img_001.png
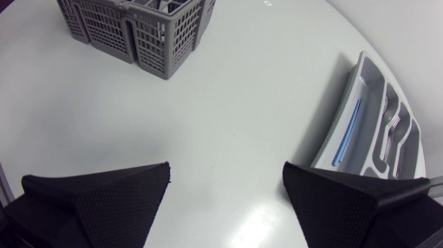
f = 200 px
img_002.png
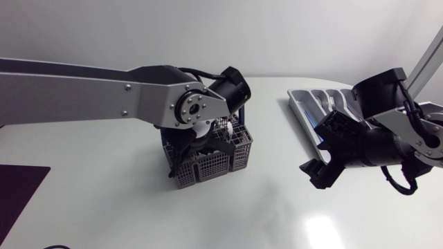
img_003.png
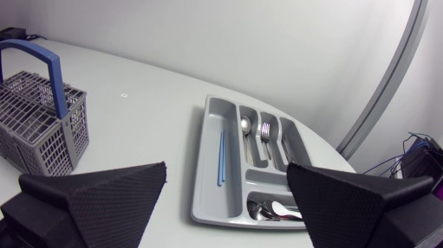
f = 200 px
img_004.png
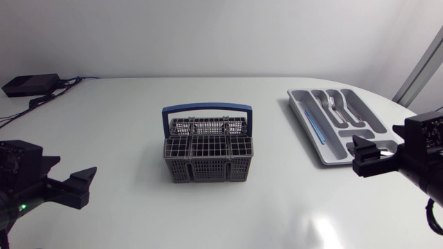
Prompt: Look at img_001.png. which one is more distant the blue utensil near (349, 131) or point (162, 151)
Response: blue utensil near (349, 131)

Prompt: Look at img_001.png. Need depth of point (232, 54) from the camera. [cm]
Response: 30.3

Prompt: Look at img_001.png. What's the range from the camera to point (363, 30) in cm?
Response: 46.3

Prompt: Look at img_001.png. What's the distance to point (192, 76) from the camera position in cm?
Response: 27.4

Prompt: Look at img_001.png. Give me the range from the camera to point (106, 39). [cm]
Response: 22.0

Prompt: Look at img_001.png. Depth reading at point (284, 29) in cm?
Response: 35.9

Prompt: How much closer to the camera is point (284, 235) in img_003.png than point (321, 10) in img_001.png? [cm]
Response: 12.0

